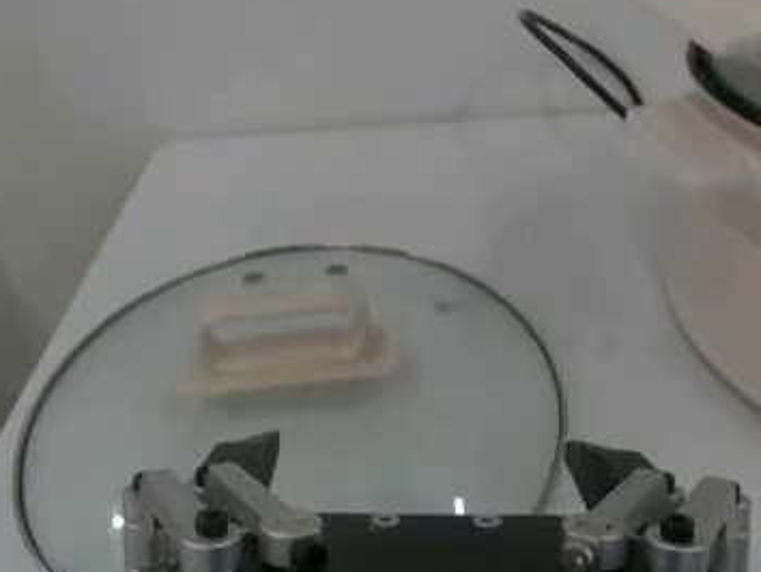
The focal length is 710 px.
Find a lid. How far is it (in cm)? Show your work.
Position in the image: (347, 347)
Endpoints: (18, 504), (534, 335)
Size in pixels = √((534 − 18)² + (504 − 335)²) = 543 px
Actual size ≈ 28.5 cm
Depth = focal length × actual size ÷ size in pixels = 710 × 28.5 ÷ 543 = 37.3 cm
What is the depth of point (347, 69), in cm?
62.2
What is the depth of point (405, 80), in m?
0.628
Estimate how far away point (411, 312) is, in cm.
43.4
